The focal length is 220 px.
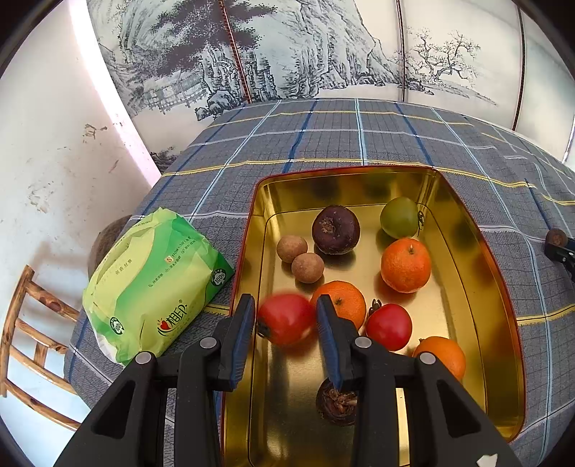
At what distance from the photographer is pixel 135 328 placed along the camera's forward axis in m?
0.13

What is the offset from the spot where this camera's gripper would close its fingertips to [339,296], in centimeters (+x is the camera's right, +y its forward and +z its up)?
(3.3, 0.2, 0.3)

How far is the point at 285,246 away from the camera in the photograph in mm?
175

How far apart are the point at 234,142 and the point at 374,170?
0.969 ft

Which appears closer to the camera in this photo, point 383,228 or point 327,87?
point 383,228

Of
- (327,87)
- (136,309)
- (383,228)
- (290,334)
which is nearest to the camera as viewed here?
(290,334)

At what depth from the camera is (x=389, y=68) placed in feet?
1.48

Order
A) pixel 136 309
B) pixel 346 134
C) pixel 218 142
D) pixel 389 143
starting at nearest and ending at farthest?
pixel 136 309, pixel 389 143, pixel 346 134, pixel 218 142

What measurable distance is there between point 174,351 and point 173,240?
0.307 feet

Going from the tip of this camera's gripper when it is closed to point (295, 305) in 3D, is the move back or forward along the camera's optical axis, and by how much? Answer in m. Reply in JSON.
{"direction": "back", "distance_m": 0.024}

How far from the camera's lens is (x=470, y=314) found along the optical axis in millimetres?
126

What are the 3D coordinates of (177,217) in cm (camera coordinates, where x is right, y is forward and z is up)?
(-9.2, 17.2, 2.2)

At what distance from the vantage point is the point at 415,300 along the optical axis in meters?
0.15

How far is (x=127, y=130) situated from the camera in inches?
25.65

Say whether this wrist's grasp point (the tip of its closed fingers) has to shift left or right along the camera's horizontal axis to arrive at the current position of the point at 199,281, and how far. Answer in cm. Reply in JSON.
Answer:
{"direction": "left", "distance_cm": 6.4}

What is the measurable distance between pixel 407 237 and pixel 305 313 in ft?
0.39

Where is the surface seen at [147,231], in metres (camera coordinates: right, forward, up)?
(-0.116, 0.159, 0.011)

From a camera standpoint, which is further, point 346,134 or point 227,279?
point 346,134

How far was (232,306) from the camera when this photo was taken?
4.64 inches

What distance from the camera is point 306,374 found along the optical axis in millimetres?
132

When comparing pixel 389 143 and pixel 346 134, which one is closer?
pixel 389 143

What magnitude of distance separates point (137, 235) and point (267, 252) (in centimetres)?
11.7

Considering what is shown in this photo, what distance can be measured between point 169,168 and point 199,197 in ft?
0.53

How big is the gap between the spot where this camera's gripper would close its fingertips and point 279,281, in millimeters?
53

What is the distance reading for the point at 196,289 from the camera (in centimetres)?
15.2

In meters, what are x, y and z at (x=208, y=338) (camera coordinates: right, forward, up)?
(-0.030, 0.077, -0.037)
